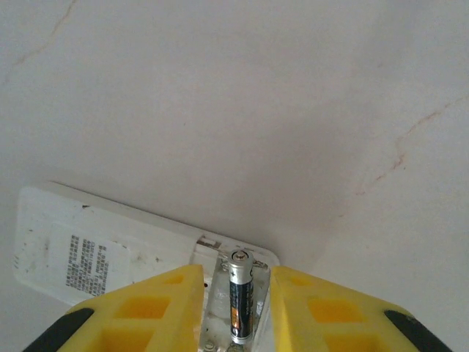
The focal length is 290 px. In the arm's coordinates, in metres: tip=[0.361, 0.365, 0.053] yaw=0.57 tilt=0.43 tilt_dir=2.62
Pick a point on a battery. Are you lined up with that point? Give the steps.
Battery: pixel (242, 302)
Going straight down, the gripper lands at: (244, 263)
Offset right in the image ≈ -0.001 m
Offset up in the image ≈ -0.016 m
Image right, in the arm's axes = (cos(yaw), sin(yaw)) = (cos(0.57), sin(0.57)) = (0.842, 0.540)
Image up, in the arm's axes = (-sin(yaw), cos(yaw)) = (-0.540, 0.842)
Move = offset right × image right + offset up × image up = -0.001 × (0.842, 0.540) + (-0.016) × (-0.540, 0.842) = (0.008, -0.014) m
New position = tip + move = (0.361, 0.365) + (0.008, -0.014) = (0.369, 0.351) m
Distance to move = √(0.008² + (-0.014)²) = 0.016 m
Lined up (within 0.02 m)? 0.016 < 0.02, so yes
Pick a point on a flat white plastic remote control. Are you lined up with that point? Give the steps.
Flat white plastic remote control: pixel (87, 253)
Going straight down, the gripper lands at: (244, 263)
Offset right in the image ≈ -0.070 m
Offset up in the image ≈ -0.004 m
Image right, in the arm's axes = (cos(yaw), sin(yaw)) = (cos(0.57), sin(0.57)) = (0.842, 0.540)
Image up, in the arm's axes = (-sin(yaw), cos(yaw)) = (-0.540, 0.842)
Move = offset right × image right + offset up × image up = -0.070 × (0.842, 0.540) + (-0.004) × (-0.540, 0.842) = (-0.057, -0.041) m
New position = tip + move = (0.361, 0.365) + (-0.057, -0.041) = (0.304, 0.324) m
Distance to move = √((-0.057)² + (-0.041)²) = 0.070 m
Lined up (within 0.02 m)? 0.070 ≥ 0.02, so no
